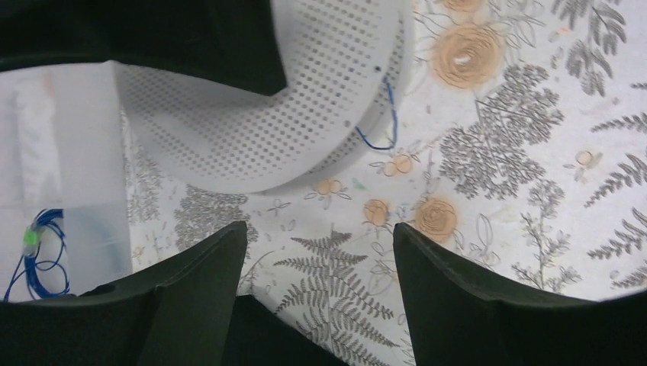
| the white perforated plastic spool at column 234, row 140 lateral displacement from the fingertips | 5.1 cm left |
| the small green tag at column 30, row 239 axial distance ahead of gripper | 10.4 cm |
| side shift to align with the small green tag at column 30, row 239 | 32.6 cm left |
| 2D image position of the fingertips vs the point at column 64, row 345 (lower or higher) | higher |
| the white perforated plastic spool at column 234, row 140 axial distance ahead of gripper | 6.4 cm |
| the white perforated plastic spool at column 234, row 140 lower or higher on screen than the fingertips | higher |
